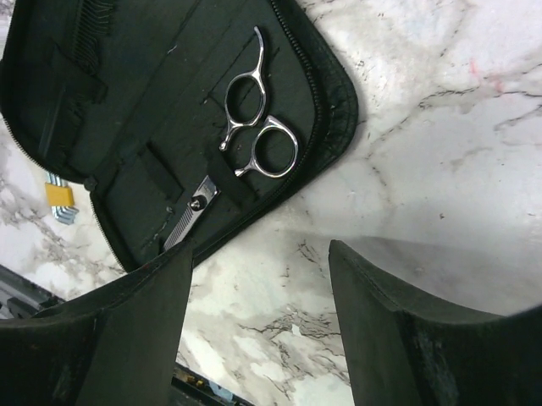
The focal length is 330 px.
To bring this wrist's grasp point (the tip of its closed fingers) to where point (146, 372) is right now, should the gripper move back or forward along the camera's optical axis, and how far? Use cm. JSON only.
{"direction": "back", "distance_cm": 5.6}

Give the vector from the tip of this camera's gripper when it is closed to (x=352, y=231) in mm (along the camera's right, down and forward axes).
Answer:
(43, -7, 8)

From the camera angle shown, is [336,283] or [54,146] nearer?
[336,283]

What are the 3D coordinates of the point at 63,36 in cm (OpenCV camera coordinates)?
(-12.6, -10.1, 19.8)

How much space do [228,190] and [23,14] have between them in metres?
0.16

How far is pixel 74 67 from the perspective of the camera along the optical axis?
20.3 centimetres

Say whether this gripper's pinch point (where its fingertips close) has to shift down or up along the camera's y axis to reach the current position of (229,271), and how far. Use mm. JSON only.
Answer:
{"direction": "down", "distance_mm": 23}

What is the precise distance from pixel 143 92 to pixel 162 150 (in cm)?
3.6

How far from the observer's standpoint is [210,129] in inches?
7.15

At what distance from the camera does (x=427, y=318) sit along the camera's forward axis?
2.35 inches

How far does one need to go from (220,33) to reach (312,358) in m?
0.18

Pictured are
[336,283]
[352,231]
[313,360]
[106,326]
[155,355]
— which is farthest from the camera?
[313,360]

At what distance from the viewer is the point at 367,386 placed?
90mm

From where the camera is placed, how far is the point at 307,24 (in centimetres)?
14.1

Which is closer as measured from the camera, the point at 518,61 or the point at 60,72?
the point at 518,61

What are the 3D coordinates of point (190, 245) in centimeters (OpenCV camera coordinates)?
(-3.6, 1.8, 14.6)

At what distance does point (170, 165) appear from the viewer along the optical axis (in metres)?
0.21

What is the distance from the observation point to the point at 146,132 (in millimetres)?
210

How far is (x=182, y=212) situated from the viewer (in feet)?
0.69

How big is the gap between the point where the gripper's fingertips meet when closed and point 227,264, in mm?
67

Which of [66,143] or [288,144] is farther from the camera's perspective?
[66,143]

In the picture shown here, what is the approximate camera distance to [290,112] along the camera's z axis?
15.1 cm

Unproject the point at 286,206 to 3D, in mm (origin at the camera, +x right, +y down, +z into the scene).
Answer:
(7, 1, 174)

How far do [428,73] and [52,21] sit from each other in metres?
0.21

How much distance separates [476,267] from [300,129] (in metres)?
0.09

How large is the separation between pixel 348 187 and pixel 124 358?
111 millimetres

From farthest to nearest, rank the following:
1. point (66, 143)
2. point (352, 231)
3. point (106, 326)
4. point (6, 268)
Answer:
point (6, 268) → point (66, 143) → point (352, 231) → point (106, 326)
